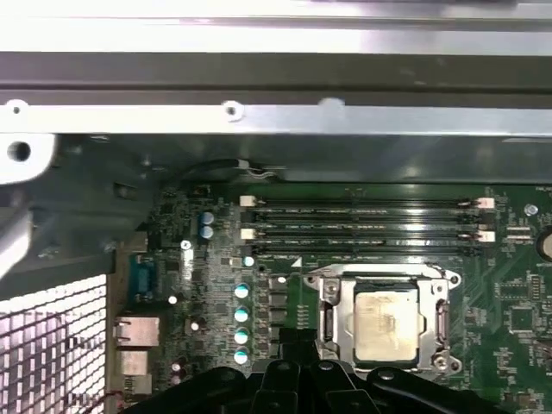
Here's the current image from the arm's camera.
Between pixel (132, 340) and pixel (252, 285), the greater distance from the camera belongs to pixel (252, 285).
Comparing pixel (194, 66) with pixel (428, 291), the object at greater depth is pixel (428, 291).
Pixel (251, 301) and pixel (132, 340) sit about 74 millimeters from each other.
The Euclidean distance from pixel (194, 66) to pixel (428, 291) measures 199 millimeters.
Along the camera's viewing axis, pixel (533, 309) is 222 millimeters out.
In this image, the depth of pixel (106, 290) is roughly 189 millimeters.
